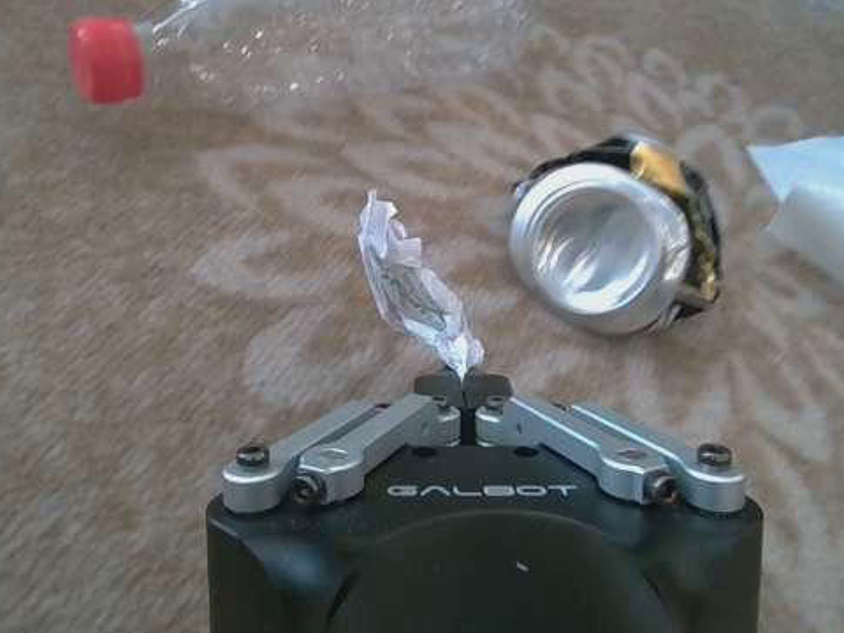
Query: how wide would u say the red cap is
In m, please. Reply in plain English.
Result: The width of the red cap is 0.025 metres.
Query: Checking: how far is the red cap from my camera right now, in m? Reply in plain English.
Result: The z-distance from the camera to the red cap is 0.252 metres.
